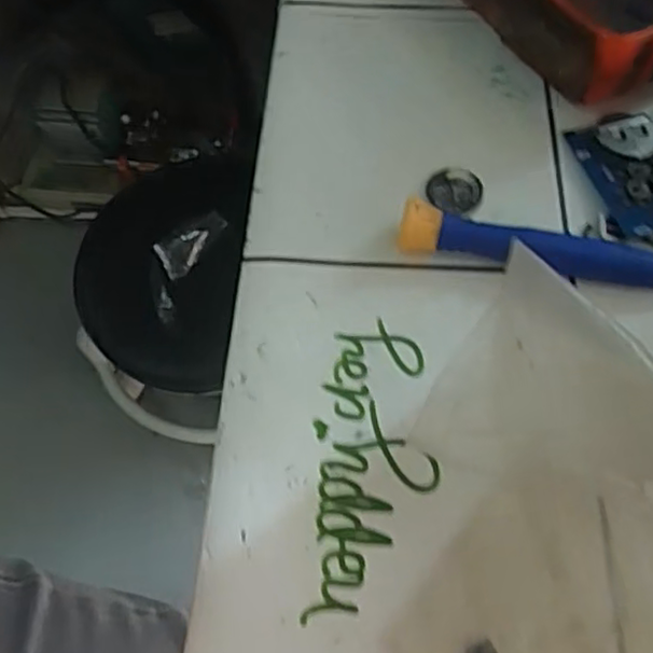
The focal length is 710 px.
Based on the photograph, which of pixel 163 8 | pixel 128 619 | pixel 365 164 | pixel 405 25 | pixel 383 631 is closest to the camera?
pixel 383 631

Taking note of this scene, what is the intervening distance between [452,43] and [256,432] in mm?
165

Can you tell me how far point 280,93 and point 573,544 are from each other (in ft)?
0.57

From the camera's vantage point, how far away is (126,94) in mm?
997

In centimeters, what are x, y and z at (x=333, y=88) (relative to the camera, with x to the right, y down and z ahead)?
(0.3, -8.9, 25.7)

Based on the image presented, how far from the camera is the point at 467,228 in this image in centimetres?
21.4

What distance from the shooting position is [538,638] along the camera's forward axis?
0.18 meters

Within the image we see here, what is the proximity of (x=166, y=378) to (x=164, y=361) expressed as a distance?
0.059 ft

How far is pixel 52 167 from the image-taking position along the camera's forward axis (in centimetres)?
101.4

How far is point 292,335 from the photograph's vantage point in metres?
0.21

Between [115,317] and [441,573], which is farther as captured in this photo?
[115,317]

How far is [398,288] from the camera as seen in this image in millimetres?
220

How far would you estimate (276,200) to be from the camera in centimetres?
23.4

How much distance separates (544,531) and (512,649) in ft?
0.09

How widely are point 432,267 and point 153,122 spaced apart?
832 mm

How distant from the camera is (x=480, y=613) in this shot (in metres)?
0.18

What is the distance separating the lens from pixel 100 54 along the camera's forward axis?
0.99 m

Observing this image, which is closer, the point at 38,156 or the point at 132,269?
the point at 132,269

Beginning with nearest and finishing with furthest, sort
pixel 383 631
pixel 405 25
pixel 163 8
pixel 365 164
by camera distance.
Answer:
pixel 383 631, pixel 365 164, pixel 405 25, pixel 163 8

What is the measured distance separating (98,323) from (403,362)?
2.083 ft

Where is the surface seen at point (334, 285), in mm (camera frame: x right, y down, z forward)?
(2, -13, 221)

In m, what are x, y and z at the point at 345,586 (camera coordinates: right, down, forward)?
(0.005, 0.064, 0.187)

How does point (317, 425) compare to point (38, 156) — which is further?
point (38, 156)
